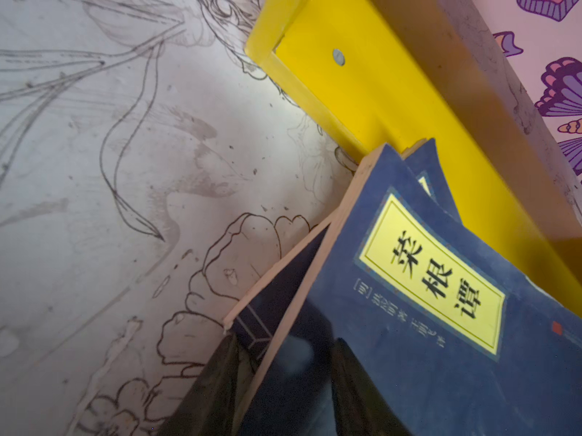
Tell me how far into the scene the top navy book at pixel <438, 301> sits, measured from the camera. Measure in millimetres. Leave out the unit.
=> 117
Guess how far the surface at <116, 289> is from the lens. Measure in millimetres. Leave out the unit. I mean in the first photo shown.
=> 82
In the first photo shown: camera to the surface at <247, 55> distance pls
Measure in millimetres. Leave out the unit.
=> 125
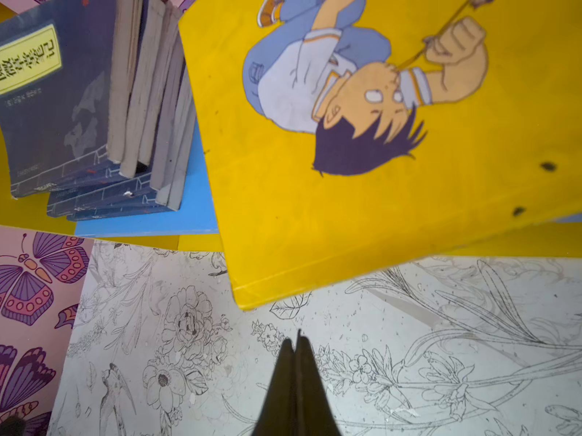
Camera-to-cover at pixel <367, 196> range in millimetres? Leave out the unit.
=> 79
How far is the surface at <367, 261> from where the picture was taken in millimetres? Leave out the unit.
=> 77
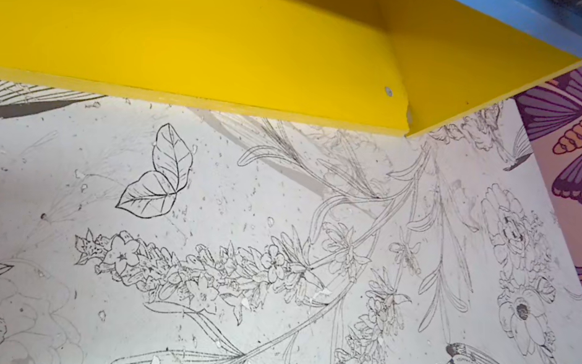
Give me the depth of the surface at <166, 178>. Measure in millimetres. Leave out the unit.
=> 242
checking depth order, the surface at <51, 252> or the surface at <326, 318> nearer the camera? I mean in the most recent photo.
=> surface at <51, 252>
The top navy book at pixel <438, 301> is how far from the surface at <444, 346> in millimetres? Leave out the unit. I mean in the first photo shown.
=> 18
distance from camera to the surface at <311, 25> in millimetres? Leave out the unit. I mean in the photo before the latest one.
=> 94
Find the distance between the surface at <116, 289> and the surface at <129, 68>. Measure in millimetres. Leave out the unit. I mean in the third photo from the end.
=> 80
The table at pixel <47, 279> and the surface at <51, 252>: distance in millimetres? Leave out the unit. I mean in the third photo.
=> 13
